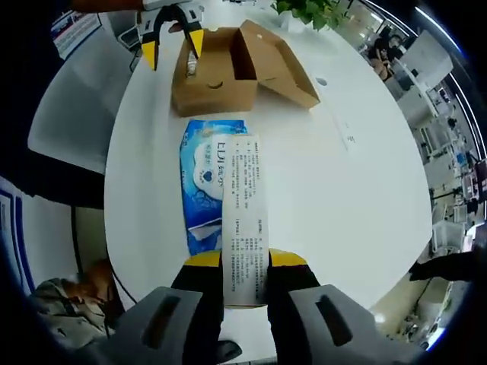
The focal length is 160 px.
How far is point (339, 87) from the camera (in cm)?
40.6
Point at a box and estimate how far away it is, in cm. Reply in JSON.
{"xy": [221, 65], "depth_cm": 36.4}
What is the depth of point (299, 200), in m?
0.286
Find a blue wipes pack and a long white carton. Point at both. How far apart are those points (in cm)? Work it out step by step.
Blue wipes pack: pixel (207, 190), depth ≈ 24.0 cm
Long white carton: pixel (242, 205), depth ≈ 9.7 cm
Difference across the image ≈ 5.5 cm
Depth difference = 24.0 - 9.7 = 14.3 cm
Straight-line distance = √(difference across the image² + depth difference²) = √(5.5² + 14.3²) = 15.3 cm
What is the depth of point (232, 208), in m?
0.097
